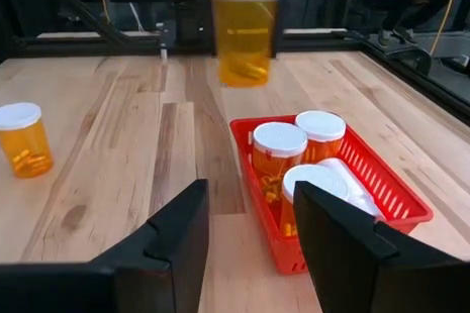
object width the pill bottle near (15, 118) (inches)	1.6
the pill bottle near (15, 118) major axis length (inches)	2.9
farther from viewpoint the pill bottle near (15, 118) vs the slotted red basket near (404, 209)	pill bottle
